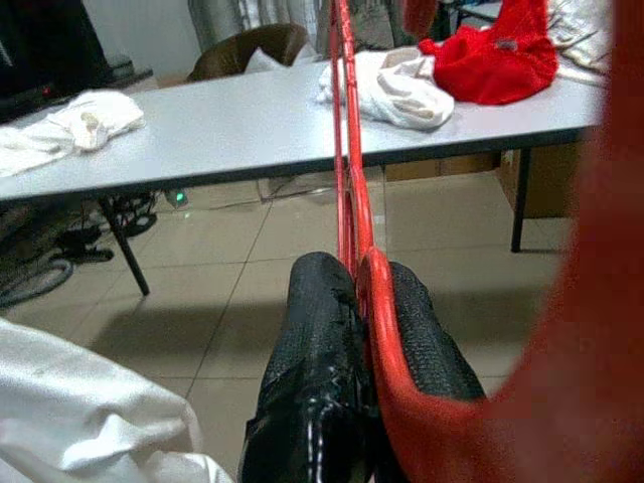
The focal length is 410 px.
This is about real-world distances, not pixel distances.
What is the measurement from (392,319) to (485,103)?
1.771 feet

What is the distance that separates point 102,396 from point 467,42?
2.182 feet

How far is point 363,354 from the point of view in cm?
6.4

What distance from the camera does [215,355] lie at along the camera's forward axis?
1169 mm

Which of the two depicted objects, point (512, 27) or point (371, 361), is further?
point (512, 27)

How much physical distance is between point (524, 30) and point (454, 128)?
285 millimetres

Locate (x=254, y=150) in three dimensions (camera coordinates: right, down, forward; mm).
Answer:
(-90, -116, 533)

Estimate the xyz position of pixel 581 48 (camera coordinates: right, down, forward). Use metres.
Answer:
(0.375, -0.276, 0.586)

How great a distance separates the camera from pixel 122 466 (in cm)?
26.8

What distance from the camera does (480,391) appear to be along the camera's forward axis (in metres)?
0.067

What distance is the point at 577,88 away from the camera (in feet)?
1.727

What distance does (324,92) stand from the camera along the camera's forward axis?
67.1cm

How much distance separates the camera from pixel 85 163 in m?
0.624

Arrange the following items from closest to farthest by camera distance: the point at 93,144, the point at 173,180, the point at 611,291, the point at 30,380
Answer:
the point at 611,291
the point at 30,380
the point at 173,180
the point at 93,144

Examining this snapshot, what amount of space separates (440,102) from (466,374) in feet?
1.571

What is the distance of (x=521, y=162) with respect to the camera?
120.1 cm

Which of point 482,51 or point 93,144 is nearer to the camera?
point 482,51
